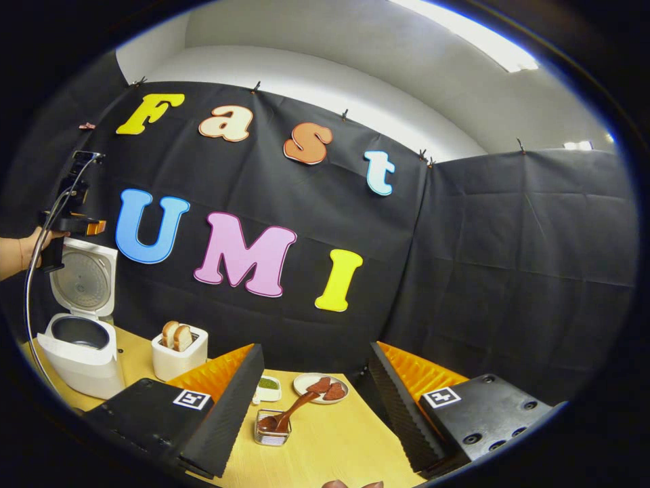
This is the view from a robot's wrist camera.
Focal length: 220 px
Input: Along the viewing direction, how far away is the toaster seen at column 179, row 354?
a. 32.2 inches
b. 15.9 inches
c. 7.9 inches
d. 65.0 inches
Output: b
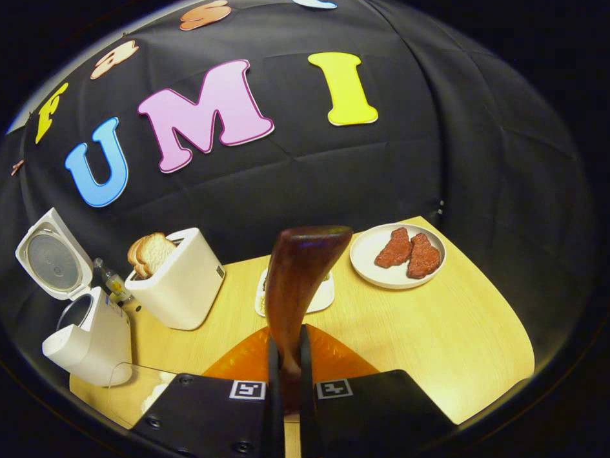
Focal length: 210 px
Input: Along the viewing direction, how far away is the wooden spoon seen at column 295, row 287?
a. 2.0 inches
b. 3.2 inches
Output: b
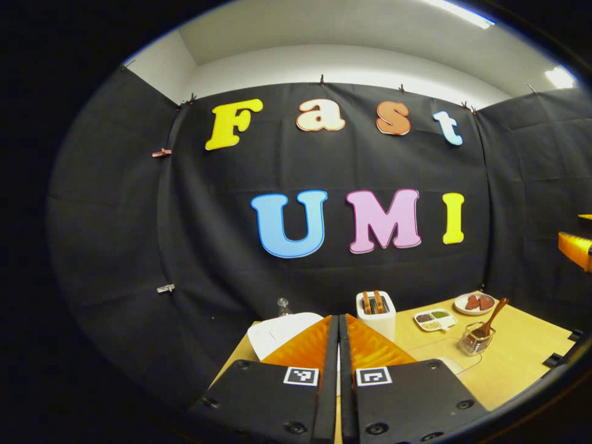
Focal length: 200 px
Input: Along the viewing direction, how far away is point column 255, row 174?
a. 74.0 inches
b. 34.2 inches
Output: b
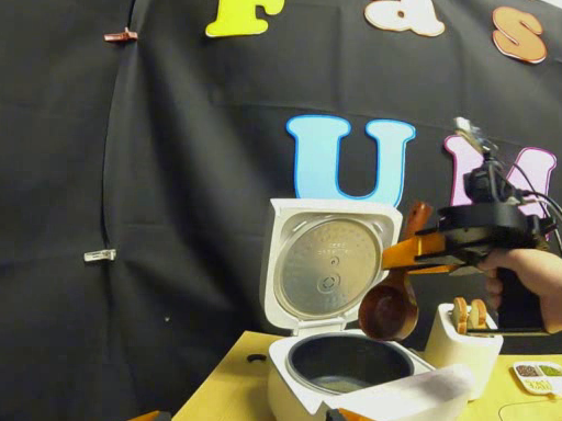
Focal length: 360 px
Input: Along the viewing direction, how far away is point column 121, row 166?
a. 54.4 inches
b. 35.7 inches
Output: b
